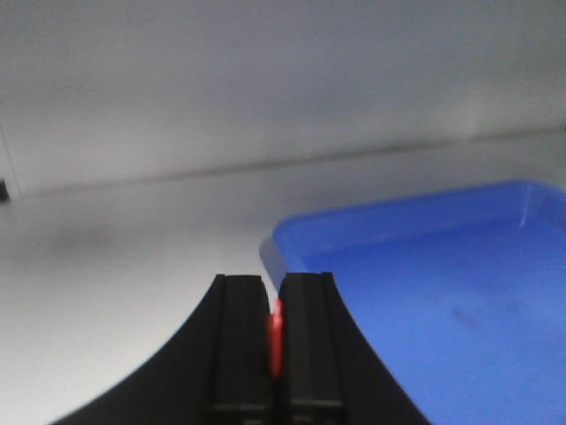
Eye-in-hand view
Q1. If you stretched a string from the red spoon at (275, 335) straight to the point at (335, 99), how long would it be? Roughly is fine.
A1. ~53cm.

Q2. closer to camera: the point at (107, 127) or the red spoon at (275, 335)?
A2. The red spoon at (275, 335).

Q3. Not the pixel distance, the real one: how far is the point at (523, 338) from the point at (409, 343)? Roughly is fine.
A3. ~8cm.

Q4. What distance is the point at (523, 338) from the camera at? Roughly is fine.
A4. ~32cm.

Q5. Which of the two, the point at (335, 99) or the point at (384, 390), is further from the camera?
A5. The point at (335, 99).

